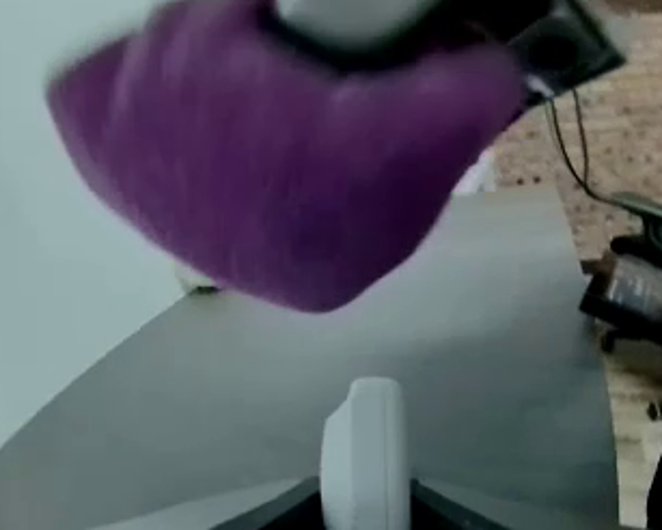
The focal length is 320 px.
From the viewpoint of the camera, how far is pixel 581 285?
0.905 feet

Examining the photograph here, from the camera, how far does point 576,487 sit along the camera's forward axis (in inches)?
4.54

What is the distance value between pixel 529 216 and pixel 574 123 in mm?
1266

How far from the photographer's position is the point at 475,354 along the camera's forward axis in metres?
0.244

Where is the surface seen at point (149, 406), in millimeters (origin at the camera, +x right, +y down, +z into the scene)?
(-225, 165, 347)

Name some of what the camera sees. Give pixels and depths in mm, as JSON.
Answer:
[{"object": "remote control", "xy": [363, 470], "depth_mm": 59}]

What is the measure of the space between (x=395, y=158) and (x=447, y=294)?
1.058 feet

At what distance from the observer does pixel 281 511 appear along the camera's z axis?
5.5cm

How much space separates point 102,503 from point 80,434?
177 millimetres

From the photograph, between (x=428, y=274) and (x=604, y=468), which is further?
(x=428, y=274)

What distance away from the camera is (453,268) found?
1.343 feet

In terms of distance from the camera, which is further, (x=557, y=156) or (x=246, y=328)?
(x=557, y=156)

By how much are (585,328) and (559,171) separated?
160.6 centimetres

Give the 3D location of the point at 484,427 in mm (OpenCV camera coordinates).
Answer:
(98, 102, 177)

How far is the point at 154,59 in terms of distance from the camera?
0.162ft

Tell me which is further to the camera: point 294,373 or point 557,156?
point 557,156

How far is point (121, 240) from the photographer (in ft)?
2.185

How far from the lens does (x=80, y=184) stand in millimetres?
603
